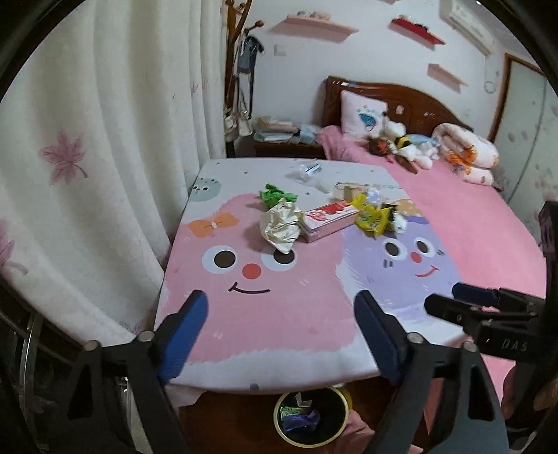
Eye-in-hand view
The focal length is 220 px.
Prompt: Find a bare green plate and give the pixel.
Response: I can't spot any bare green plate.

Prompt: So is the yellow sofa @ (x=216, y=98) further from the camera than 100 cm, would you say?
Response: I can't tell, because I don't see any yellow sofa.

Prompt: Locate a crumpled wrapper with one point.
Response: (x=281, y=226)

